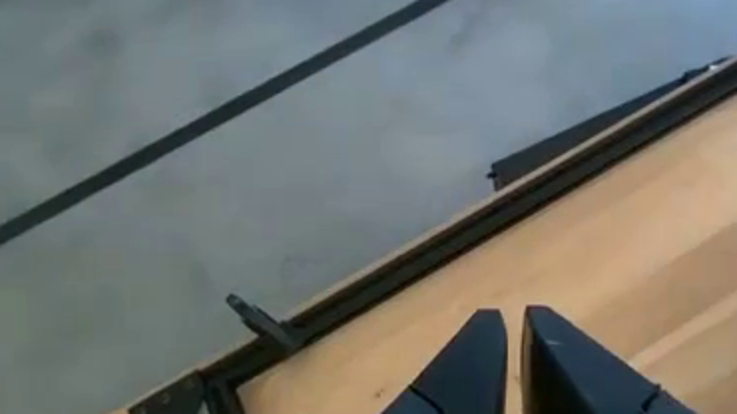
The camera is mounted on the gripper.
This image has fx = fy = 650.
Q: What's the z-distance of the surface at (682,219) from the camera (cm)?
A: 50.8 cm
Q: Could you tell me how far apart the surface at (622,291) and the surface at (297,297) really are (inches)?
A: 45.6 in
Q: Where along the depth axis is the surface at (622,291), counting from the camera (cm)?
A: 48.9 cm
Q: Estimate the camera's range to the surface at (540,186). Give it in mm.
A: 549 mm
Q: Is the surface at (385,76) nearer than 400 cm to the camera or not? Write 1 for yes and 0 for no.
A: 1
